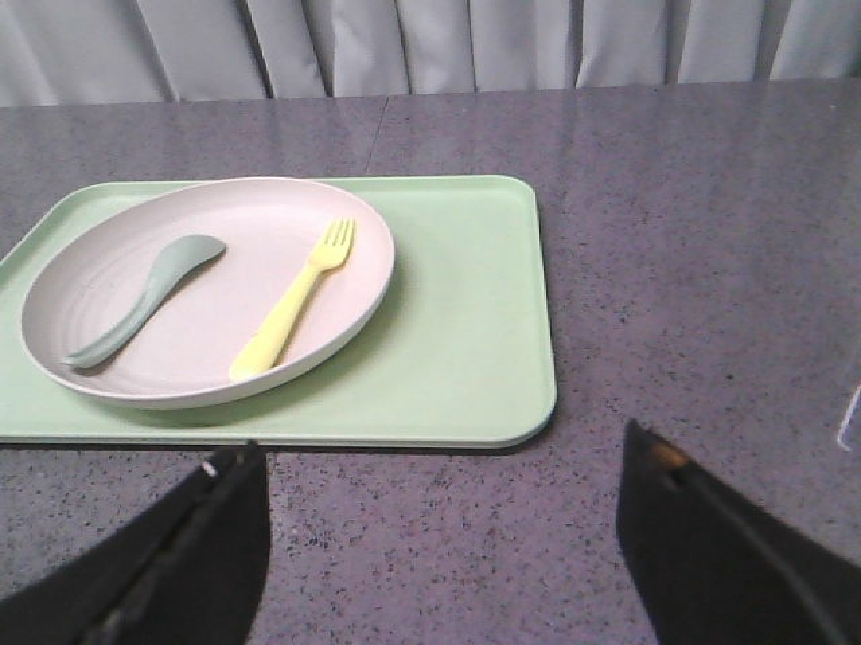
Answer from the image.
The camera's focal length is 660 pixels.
How far must you still advance to be level with the small grey-green spoon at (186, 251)? Tell me briefly.
Estimated 33.3 cm.

Left/right offset of the small grey-green spoon with respect to the end effector? Tell me briefly.
Roughly 16.7 cm left.

